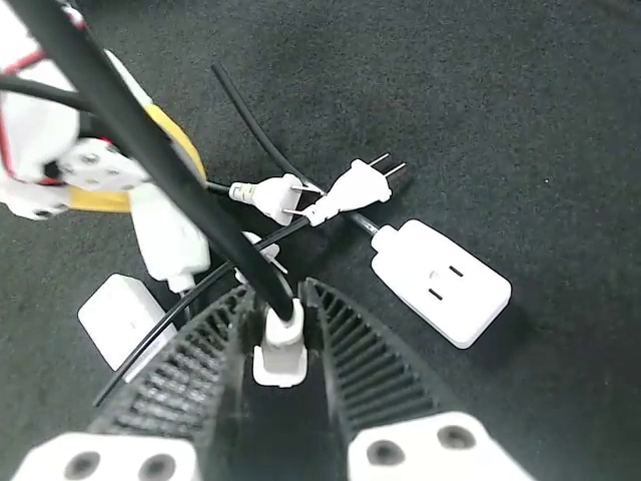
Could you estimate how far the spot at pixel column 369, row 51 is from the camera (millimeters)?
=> 250 millimeters
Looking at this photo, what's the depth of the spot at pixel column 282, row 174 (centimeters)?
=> 23.9 centimeters
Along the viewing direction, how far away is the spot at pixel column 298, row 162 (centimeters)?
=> 23.8 centimeters
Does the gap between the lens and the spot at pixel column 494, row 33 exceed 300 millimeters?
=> no
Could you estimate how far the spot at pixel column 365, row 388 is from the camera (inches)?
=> 3.6 inches
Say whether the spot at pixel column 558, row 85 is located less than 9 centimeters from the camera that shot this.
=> no
